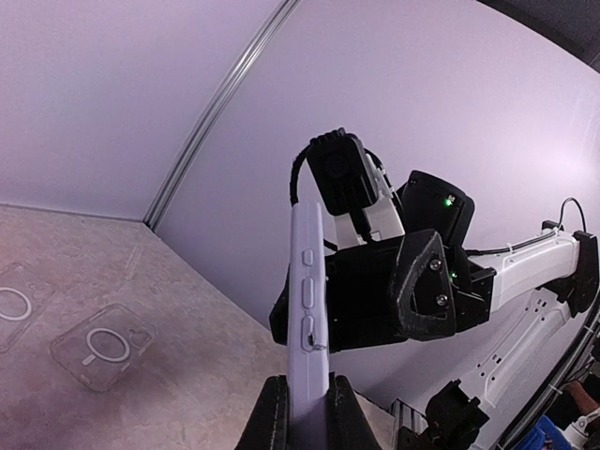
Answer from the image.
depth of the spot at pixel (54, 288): 34cm.
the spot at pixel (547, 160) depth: 57cm.
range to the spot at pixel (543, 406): 51cm.
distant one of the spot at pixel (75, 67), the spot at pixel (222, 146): The spot at pixel (222, 146).
